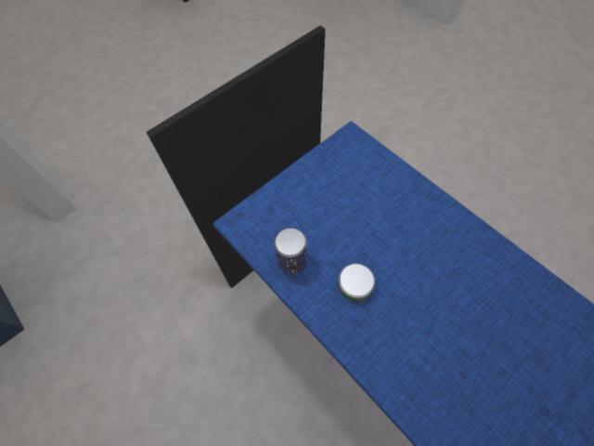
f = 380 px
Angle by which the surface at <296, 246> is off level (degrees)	1°
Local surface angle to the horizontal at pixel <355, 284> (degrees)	0°
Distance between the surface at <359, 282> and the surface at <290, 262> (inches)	6.6 inches
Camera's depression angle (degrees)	62°
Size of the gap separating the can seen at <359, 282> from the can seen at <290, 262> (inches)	3.4 inches
